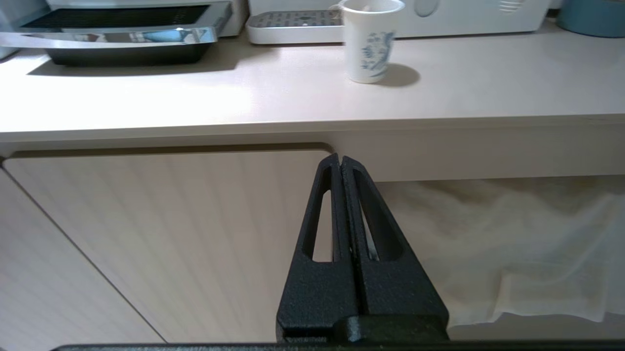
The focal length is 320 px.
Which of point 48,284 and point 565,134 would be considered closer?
point 565,134

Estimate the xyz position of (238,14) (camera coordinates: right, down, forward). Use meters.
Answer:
(-0.126, -0.274, 0.534)

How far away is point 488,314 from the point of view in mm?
701

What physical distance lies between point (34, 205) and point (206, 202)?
0.239 metres

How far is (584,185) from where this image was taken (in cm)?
65.8

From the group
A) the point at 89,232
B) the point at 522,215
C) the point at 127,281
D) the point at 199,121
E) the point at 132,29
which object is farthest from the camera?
the point at 522,215

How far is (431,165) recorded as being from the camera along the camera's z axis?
40.9cm

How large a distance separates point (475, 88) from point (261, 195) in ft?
1.012

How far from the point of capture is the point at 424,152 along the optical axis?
392mm

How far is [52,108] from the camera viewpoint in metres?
0.392

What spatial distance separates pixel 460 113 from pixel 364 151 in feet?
0.383

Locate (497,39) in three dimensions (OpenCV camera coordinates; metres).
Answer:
(0.308, -0.232, 0.529)

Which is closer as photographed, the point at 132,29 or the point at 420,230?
the point at 132,29

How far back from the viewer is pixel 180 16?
1.513 feet

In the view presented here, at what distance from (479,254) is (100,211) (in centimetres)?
72.1

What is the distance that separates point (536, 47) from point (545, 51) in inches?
0.75

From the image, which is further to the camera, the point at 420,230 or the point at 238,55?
the point at 420,230

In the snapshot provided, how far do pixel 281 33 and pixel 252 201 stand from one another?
0.274m

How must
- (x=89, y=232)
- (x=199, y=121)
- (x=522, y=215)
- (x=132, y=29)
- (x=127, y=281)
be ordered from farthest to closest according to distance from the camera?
(x=522, y=215), (x=127, y=281), (x=89, y=232), (x=132, y=29), (x=199, y=121)

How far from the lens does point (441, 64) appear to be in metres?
0.459

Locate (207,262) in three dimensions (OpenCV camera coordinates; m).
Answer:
(-0.179, 0.143, 0.535)

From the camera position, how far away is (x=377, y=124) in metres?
0.360

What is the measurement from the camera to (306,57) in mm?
485
